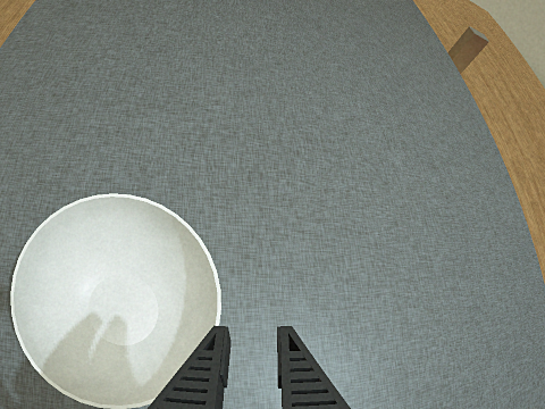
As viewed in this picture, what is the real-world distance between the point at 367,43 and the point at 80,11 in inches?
23.41

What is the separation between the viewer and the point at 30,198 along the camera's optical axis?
1.045ft

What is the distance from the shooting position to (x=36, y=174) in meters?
0.33

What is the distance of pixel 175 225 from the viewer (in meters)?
0.29

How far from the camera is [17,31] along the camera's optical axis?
0.42 meters

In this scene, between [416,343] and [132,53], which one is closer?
[416,343]

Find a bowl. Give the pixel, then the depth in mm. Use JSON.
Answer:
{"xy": [114, 299], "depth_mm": 301}

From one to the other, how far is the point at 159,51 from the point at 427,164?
1.585ft

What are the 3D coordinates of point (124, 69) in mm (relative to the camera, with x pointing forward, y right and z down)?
(439, -221, -200)

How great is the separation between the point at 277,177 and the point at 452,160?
36.0cm

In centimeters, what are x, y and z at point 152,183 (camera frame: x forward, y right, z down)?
(37.4, -14.0, -2.4)

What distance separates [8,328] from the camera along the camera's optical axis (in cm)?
25.2

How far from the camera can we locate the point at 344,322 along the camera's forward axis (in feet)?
1.20

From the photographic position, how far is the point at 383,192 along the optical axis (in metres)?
0.47

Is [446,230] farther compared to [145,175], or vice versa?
[446,230]

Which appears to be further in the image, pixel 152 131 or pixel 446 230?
pixel 446 230

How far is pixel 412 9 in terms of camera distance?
88.5 centimetres

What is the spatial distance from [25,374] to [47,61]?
1.429 feet
